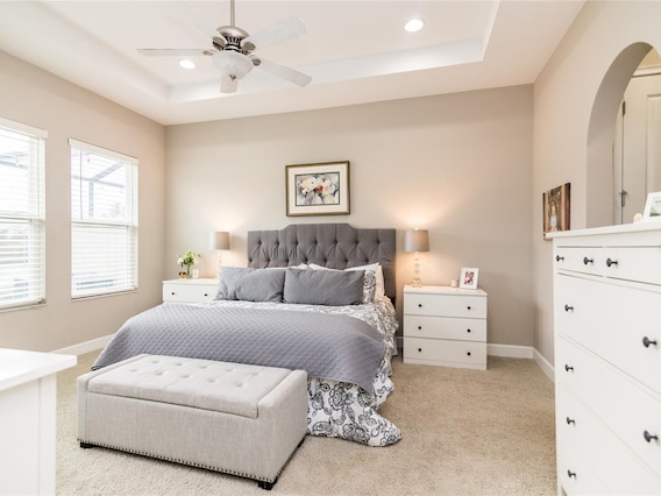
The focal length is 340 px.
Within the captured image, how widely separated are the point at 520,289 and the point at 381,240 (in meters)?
1.51

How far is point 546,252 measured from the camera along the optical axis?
3134mm

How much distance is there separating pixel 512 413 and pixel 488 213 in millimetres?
2020

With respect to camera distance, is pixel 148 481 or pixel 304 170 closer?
pixel 148 481

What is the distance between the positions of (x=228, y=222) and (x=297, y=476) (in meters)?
3.36

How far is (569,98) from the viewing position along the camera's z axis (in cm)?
264

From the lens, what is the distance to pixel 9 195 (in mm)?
2967

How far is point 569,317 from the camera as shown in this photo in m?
1.45

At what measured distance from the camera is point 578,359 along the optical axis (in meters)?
1.36

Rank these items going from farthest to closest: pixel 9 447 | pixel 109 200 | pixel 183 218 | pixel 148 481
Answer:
1. pixel 183 218
2. pixel 109 200
3. pixel 148 481
4. pixel 9 447

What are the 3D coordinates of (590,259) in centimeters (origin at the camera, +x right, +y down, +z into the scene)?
(95, 4, 127)

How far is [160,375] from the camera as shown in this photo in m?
1.91

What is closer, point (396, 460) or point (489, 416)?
point (396, 460)

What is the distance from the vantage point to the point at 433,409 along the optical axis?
7.95 ft

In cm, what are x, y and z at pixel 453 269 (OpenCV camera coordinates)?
(133, 23, 375)

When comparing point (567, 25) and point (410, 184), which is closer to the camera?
point (567, 25)

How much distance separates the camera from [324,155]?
4.12m

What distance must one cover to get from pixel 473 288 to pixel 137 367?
9.72ft

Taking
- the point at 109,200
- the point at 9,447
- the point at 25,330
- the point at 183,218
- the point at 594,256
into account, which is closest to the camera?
the point at 9,447

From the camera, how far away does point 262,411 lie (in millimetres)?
1611

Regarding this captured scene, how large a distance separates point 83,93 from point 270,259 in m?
2.61

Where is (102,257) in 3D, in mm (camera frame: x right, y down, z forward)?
(-2575, 112, 3864)

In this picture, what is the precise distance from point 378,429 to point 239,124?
3.87 m
